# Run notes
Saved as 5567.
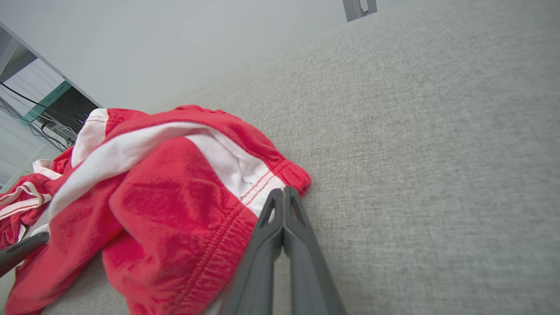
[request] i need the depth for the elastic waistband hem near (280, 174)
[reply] 11 centimetres
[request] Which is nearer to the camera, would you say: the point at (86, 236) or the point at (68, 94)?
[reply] the point at (86, 236)
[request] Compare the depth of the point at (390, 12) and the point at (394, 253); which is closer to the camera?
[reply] the point at (394, 253)
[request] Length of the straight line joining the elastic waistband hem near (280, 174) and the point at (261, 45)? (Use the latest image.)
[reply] 58 centimetres
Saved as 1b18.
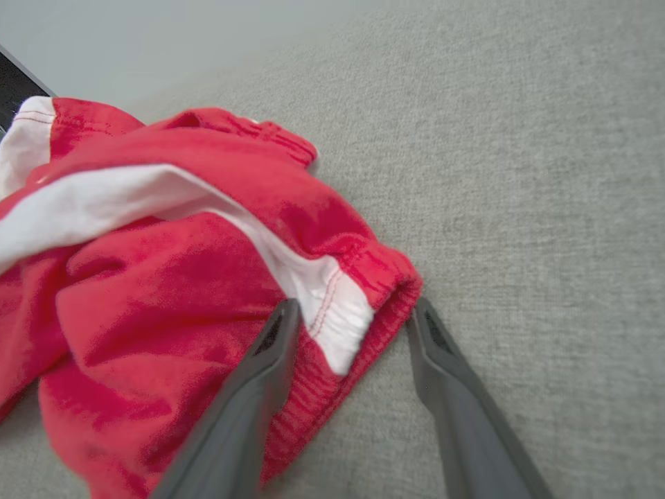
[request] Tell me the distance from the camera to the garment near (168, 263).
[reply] 9 centimetres
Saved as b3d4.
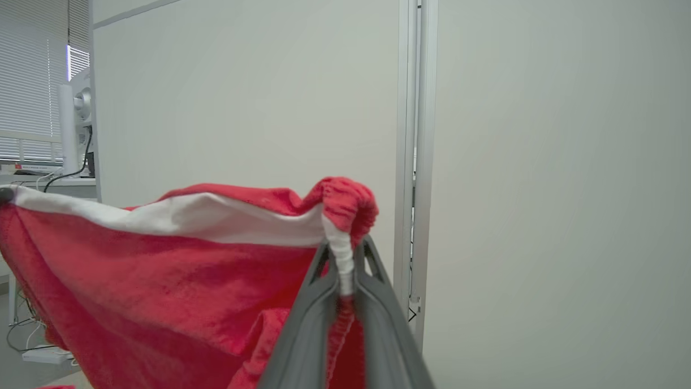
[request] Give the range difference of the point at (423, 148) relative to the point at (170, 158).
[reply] -23 centimetres
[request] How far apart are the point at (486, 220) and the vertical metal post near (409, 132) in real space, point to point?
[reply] 24 centimetres
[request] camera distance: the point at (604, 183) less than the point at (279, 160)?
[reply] yes
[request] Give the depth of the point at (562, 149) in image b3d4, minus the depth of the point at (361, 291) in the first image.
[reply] 42 centimetres
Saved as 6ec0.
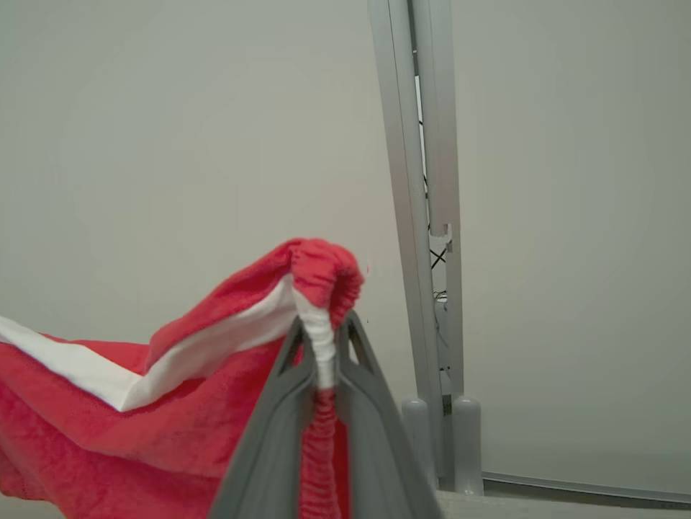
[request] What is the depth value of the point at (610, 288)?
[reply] 37 centimetres
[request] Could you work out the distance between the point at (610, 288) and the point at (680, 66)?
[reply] 20 centimetres
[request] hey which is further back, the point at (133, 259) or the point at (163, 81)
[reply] the point at (133, 259)
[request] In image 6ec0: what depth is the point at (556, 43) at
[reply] 31 centimetres
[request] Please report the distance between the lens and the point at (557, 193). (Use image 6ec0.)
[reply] 36 centimetres
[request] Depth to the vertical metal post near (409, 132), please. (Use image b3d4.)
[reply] 59 centimetres
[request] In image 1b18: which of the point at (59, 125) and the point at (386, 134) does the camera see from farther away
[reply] the point at (59, 125)
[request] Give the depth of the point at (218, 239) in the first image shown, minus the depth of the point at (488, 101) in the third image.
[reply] -45 centimetres
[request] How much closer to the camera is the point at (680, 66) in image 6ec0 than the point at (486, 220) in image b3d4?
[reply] 25 centimetres
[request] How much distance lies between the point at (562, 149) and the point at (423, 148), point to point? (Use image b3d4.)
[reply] 24 centimetres
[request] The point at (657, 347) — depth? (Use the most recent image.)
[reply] 37 centimetres
